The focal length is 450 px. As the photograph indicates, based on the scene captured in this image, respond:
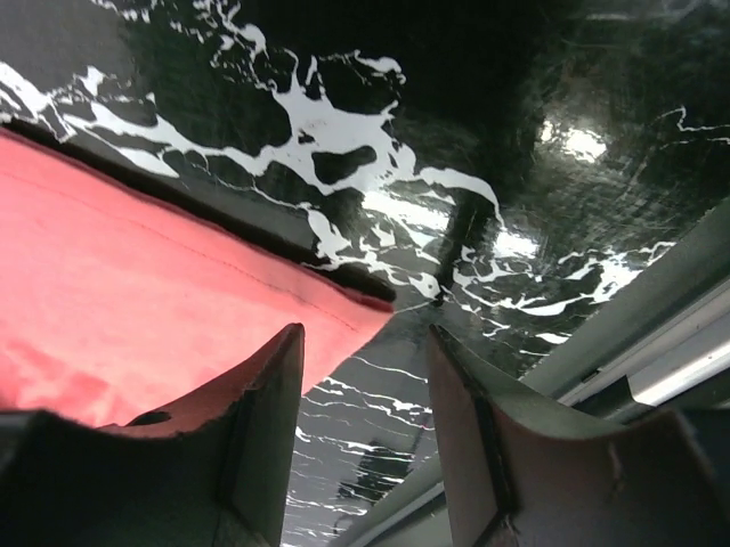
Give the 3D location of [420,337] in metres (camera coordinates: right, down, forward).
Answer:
(0.019, 0.022, 0.167)

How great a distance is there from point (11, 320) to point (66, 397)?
55mm

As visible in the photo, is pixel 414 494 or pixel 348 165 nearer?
pixel 348 165

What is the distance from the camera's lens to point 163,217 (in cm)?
13.5

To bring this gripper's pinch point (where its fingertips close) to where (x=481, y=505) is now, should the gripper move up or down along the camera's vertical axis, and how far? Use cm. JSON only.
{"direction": "down", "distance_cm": 2.2}

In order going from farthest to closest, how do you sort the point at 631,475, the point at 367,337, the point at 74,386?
the point at 74,386
the point at 367,337
the point at 631,475

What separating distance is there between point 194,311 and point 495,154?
12.9 centimetres

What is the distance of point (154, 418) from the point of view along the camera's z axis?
0.245ft

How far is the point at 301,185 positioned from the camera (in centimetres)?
12.1

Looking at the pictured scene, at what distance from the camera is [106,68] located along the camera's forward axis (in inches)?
4.08

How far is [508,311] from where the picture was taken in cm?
14.7

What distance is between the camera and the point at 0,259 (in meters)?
0.168

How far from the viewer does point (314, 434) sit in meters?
0.258

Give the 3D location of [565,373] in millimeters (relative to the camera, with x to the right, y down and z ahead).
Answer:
(87, 42, 199)

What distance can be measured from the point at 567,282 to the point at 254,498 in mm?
102

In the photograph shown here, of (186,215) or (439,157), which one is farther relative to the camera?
(186,215)

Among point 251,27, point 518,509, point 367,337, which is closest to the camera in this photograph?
point 518,509

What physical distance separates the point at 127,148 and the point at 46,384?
6.94 inches

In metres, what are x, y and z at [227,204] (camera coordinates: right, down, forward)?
(-0.042, -0.022, 0.131)

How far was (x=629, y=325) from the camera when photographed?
0.546 feet

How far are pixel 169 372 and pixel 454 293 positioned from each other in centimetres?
15.4

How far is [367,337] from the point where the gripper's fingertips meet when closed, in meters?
0.012

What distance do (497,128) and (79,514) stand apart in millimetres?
98

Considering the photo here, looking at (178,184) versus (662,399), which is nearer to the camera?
(178,184)

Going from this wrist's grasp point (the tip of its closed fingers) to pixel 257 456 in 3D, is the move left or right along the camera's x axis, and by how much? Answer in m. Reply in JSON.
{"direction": "left", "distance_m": 0.021}

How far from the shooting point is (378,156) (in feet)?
0.362

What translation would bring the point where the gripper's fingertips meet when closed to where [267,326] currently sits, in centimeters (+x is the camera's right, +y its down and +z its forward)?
(-3.8, -0.1, 2.6)
